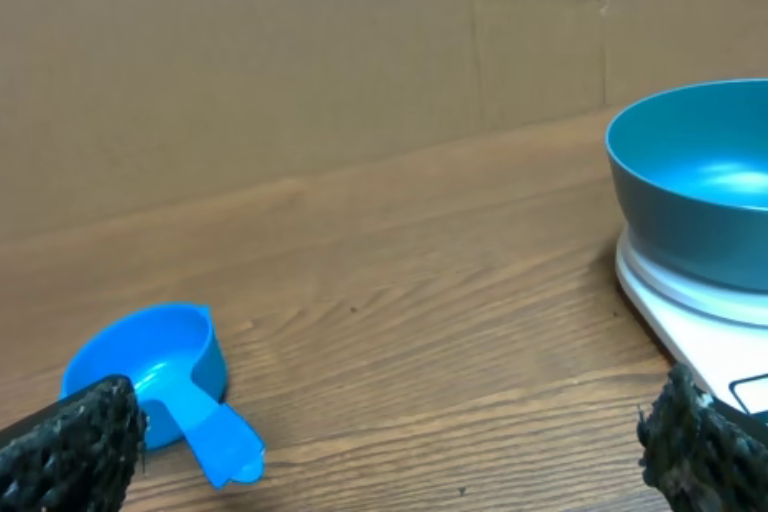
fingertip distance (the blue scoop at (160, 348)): 310 mm.
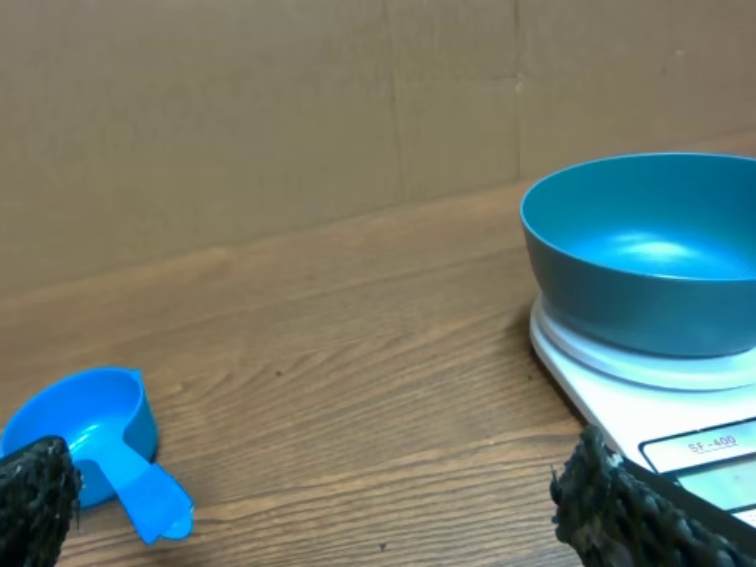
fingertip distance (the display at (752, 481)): 245 mm.
